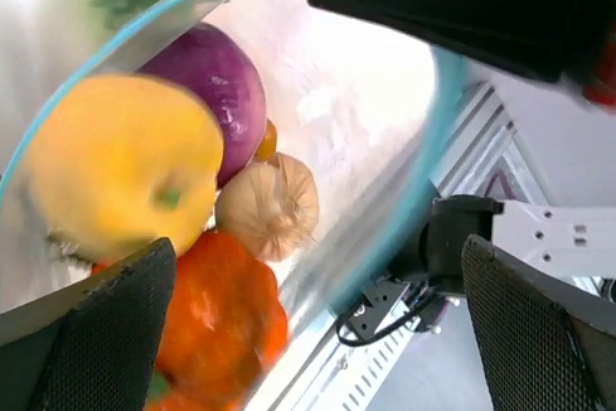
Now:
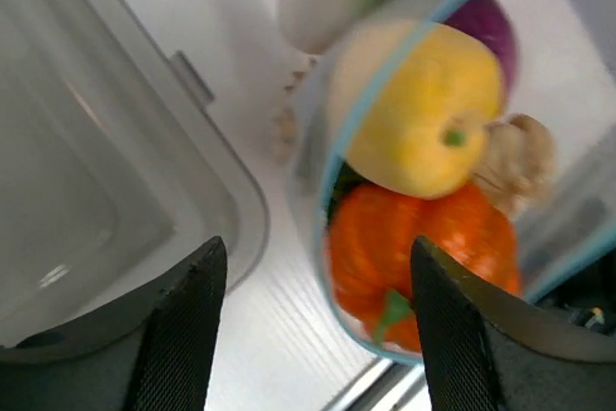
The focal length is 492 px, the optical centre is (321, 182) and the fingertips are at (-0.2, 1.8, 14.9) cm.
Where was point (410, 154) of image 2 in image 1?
[115, 225]
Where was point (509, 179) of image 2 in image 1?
[269, 220]
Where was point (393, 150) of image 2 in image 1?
[95, 224]
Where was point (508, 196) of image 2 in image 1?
[270, 237]
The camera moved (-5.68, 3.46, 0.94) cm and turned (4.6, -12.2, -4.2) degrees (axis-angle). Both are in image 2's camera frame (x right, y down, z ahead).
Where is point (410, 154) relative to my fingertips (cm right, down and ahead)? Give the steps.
Same point in image 1: (115, 225)
Lens distortion: small
Corrected for the turn = (115, 225) rotated by (-4.6, 12.2, 4.2) degrees = (225, 251)
Parallax in x = 225 - 410 = -185 px
Pixels from centre = 225 - 321 = -96 px
Depth = (focal length * move right - pixels from centre * move ahead) / parallax = (492 * (-5.68) - (-96) * 0.94) / (-185) = (-2794.56 - (-90.24)) / (-185) = -2704.32 / (-185) = 14.6 cm
Right of the camera = (x - centre x) * depth / focal length = (410 - 321) * 14.6 / 492 = 2.6 cm
Down from the camera = (y - centre y) * depth / focal length = (154 - 182) * 14.6 / 492 = -0.8 cm
From the fingertips = (right, down, depth) - fingertips = (2.6, -0.8, 14.6) - (-0.2, 1.8, 14.9) = (2.8, -2.6, -0.3) cm
If I closed now, would that point be between the fingertips? no
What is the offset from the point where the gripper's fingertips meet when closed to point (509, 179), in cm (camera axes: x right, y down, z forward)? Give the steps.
Same point in image 1: (269, 220)
Lens distortion: small
Corrected for the turn = (269, 220) rotated by (-4.6, 12.2, 4.2) degrees = (370, 260)
Parallax in x = 370 - 509 = -139 px
Pixels from centre = 370 - 321 = 49 px
Depth = (focal length * move right - pixels from centre * move ahead) / parallax = (492 * (-5.68) - 49 * 0.94) / (-139) = (-2794.56 - 46.06) / (-139) = -2840.62 / (-139) = 20.4 cm
Right of the camera = (x - centre x) * depth / focal length = (509 - 321) * 20.4 / 492 = 7.8 cm
Down from the camera = (y - centre y) * depth / focal length = (179 - 182) * 20.4 / 492 = -0.1 cm
From the fingertips = (right, down, depth) - fingertips = (7.8, -0.1, 20.4) - (-0.2, 1.8, 14.9) = (8.0, -1.9, 5.5) cm
If I closed now, would that point be between the fingertips? no
